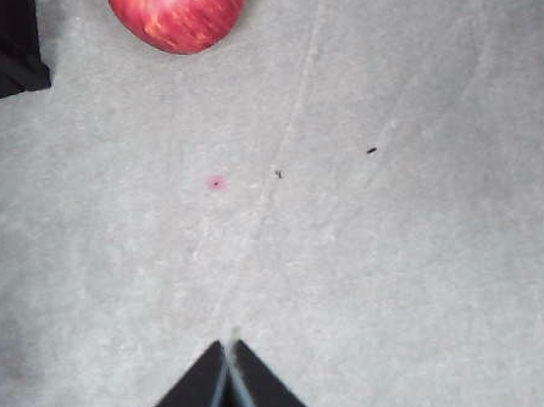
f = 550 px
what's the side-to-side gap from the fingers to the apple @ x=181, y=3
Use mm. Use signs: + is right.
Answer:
-24
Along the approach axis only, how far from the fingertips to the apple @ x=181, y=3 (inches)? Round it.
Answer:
7
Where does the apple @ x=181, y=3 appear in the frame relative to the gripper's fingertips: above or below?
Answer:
above
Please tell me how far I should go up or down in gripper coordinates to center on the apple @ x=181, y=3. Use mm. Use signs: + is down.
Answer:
-87
